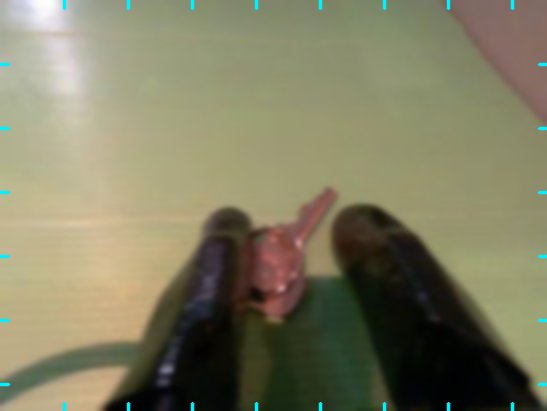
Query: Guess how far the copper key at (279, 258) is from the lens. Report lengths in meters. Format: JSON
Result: {"answer_m": 0.106}
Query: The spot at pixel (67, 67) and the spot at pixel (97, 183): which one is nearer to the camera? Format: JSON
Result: {"answer": "spot at pixel (97, 183)"}
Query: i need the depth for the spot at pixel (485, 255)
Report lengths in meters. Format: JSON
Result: {"answer_m": 0.120}
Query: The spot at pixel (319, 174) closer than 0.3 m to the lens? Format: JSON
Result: {"answer": true}
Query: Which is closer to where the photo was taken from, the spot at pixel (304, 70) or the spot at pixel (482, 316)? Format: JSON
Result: {"answer": "spot at pixel (482, 316)"}
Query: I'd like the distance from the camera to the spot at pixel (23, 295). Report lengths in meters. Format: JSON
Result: {"answer_m": 0.098}
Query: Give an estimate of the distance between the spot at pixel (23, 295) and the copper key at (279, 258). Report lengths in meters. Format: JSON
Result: {"answer_m": 0.074}
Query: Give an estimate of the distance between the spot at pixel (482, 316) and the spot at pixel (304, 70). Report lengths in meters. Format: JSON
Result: {"answer_m": 0.151}
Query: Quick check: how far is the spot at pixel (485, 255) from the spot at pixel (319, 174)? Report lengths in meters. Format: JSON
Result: {"answer_m": 0.065}
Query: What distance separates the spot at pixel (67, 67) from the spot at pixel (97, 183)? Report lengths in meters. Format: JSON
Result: {"answer_m": 0.078}
